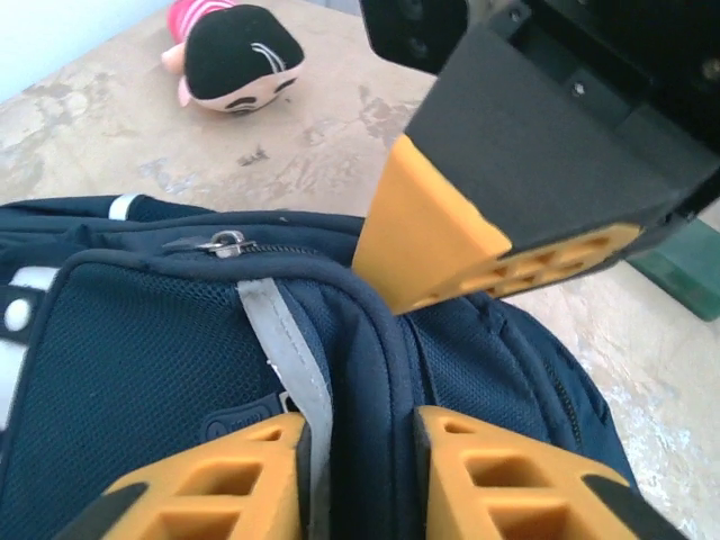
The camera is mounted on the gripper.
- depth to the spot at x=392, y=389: 91 mm
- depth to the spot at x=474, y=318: 116 mm
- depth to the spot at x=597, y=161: 79 mm
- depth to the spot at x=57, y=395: 123 mm
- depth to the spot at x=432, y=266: 90 mm
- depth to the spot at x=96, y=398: 119 mm
